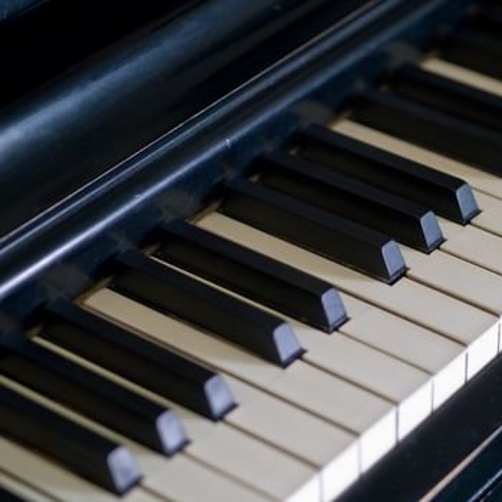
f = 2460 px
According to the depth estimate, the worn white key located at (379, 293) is 102.6cm from the camera.
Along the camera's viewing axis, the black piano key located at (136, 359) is 97.9cm out.
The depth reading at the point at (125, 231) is 103.3cm.
